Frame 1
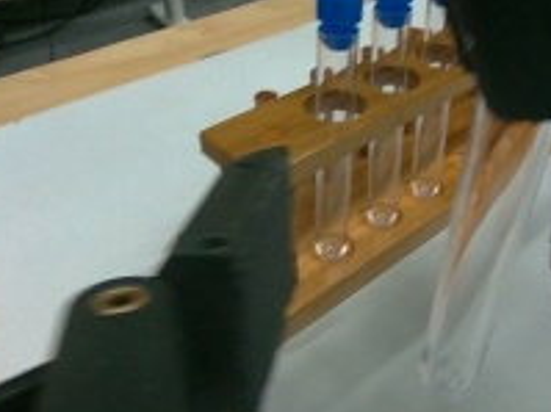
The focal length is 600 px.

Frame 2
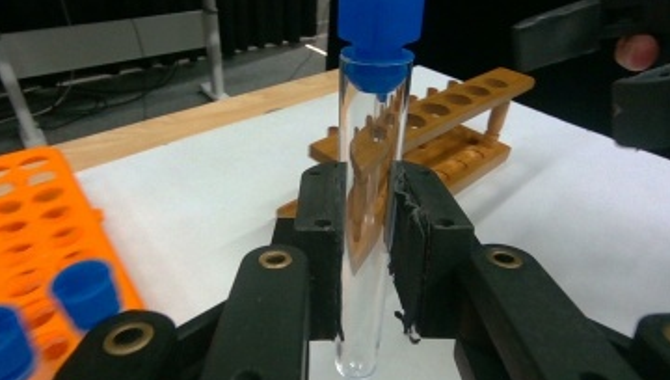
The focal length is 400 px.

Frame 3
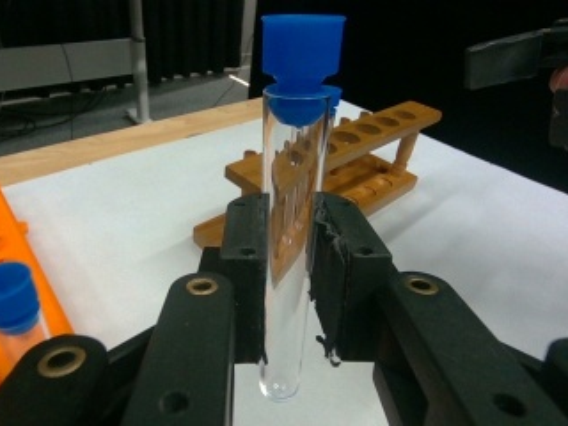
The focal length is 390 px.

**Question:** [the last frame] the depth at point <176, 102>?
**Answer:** 209.5 centimetres

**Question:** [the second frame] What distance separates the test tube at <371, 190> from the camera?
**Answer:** 7.8 centimetres

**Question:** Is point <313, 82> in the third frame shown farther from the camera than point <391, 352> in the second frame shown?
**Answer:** No

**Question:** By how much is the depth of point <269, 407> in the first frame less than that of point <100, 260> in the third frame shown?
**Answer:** 5.1 centimetres

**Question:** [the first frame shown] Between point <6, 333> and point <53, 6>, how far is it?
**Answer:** 195.6 centimetres

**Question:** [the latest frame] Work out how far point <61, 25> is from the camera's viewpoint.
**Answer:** 168.5 centimetres

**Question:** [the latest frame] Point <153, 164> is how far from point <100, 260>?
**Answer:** 14.4 centimetres

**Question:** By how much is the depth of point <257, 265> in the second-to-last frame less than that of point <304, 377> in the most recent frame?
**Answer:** 15.7 centimetres

